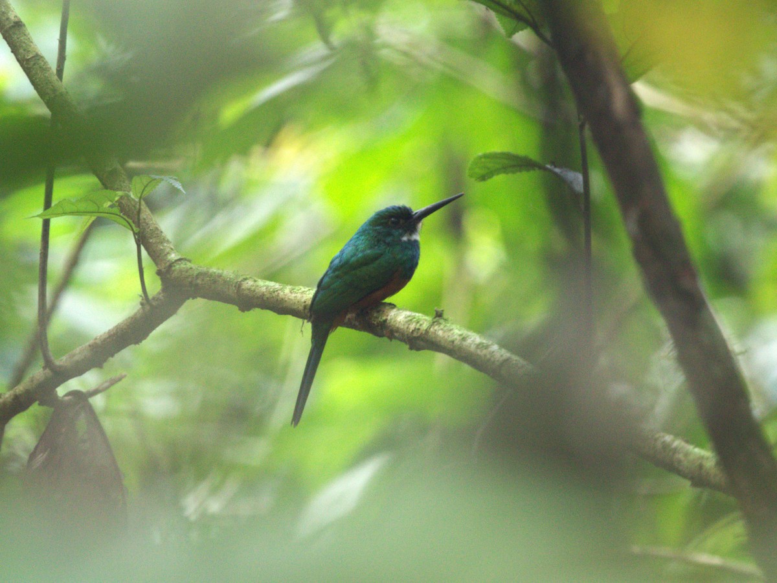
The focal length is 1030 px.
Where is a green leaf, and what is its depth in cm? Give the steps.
Position in the image: (519, 164)
Endpoints: (470, 162), (582, 177)
Size in the image = sqrt((582 - 470)^2 + (177 - 162)^2) = 113 px
Real size: about 9.1 cm
Depth = focal length * real size / size in the image = 1030 * 9.1 / 113 = 82.9 cm
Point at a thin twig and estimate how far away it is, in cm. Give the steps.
Position in the image: (586, 236)
Endpoints: (582, 116), (591, 344)
Size in the image = sqrt((591 - 582)^2 + (344 - 116)^2) = 228 px
Real size: about 14.3 cm
Depth = focal length * real size / size in the image = 1030 * 14.3 / 228 = 64.6 cm
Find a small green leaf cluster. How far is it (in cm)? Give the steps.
Position in the image: (108, 202)
Endpoints: (36, 216), (179, 183)
Size in the image = sqrt((179 - 36)^2 + (216 - 183)^2) = 147 px
Real size: about 12.0 cm
Depth = focal length * real size / size in the image = 1030 * 12.0 / 147 = 84.1 cm
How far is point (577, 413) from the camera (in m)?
0.618
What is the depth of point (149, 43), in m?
0.493
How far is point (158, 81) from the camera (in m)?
0.488
